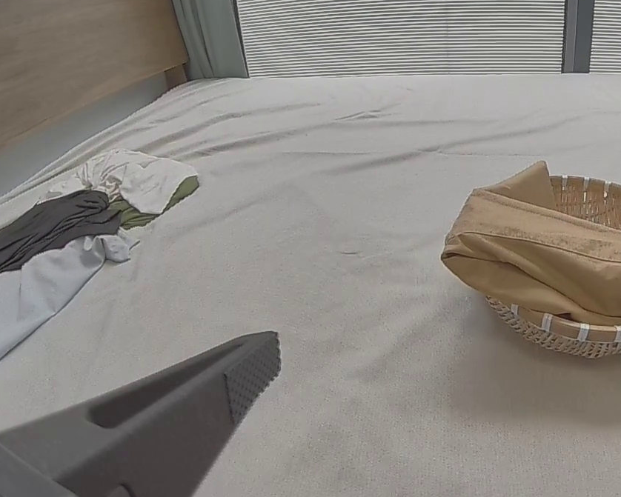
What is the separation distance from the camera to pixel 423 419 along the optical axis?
1.112 ft

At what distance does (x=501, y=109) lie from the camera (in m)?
0.844

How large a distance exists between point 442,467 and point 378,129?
0.735 m

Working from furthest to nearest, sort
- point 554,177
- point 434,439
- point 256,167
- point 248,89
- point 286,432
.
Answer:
1. point 248,89
2. point 256,167
3. point 554,177
4. point 286,432
5. point 434,439

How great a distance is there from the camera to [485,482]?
0.278 meters

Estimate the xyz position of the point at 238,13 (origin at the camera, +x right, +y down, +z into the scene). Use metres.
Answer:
(-0.368, -0.950, 1.493)

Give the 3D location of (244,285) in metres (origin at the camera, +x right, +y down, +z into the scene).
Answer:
(-0.089, 0.050, 0.552)

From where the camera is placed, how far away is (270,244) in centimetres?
61.0

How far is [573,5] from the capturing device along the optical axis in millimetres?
916

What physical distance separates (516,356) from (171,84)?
170.9 cm

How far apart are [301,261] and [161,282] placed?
0.212m

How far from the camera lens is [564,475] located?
0.253 meters

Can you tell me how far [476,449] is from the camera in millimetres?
301

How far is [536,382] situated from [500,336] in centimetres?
6.4

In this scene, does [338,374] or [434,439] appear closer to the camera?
[434,439]

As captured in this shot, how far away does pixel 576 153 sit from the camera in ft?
1.985

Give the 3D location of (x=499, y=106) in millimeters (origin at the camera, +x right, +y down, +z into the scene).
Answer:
(477, -362, 865)

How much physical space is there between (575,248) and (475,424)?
17.9cm

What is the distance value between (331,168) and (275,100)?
559mm

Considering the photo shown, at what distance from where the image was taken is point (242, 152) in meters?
0.902

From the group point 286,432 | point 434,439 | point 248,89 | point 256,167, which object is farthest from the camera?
point 248,89

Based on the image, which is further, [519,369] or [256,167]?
[256,167]

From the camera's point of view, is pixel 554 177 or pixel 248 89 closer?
pixel 554 177
